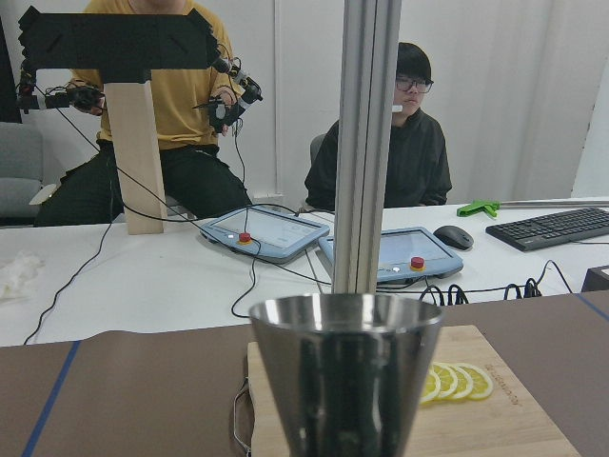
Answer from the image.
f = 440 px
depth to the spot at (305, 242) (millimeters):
1098
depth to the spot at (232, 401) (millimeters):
527
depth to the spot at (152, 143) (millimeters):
1134
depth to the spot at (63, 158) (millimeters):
2279
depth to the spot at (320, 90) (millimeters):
2435
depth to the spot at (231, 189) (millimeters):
1434
